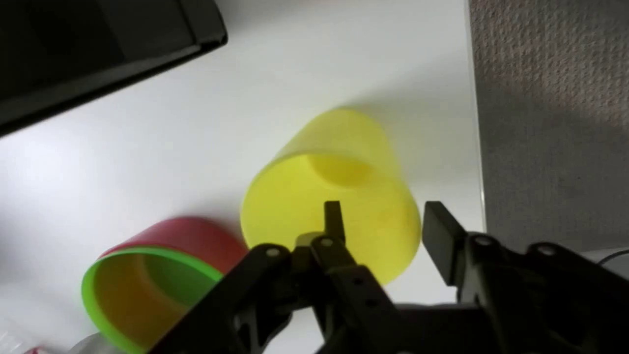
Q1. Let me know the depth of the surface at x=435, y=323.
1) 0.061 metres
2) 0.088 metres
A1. 2) 0.088 metres

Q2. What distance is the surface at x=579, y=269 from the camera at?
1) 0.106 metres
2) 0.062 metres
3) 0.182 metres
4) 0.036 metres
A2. 1) 0.106 metres

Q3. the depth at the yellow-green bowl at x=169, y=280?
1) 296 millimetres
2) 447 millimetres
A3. 1) 296 millimetres

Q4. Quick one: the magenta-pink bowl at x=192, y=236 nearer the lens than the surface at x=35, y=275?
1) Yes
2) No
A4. 1) Yes

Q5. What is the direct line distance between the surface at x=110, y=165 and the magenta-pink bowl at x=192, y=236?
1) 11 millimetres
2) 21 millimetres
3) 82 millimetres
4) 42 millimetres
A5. 3) 82 millimetres

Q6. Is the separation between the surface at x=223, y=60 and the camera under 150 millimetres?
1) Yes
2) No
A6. 2) No

